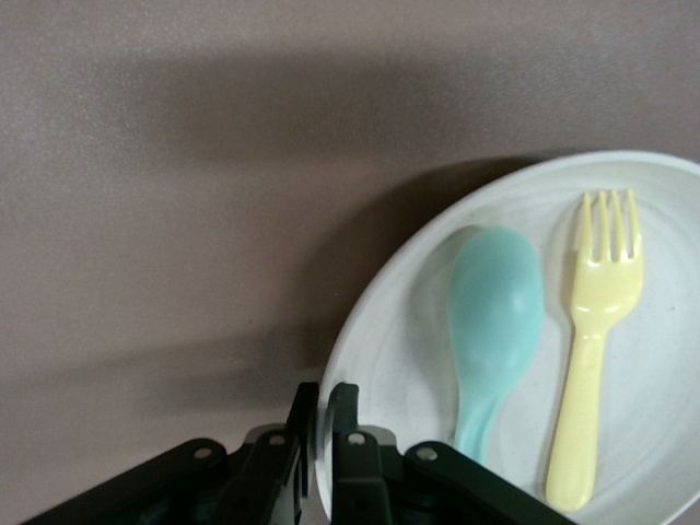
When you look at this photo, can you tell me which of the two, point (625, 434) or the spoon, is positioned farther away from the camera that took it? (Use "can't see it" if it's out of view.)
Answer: Point (625, 434) is further away.
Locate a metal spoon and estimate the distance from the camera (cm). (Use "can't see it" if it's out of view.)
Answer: can't see it
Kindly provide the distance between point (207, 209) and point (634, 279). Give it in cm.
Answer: roughly 15.8 cm
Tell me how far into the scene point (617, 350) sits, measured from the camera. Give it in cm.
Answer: Depth: 19.2 cm.
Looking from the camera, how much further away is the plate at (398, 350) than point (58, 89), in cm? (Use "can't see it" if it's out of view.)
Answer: My estimate is 4.7 cm.
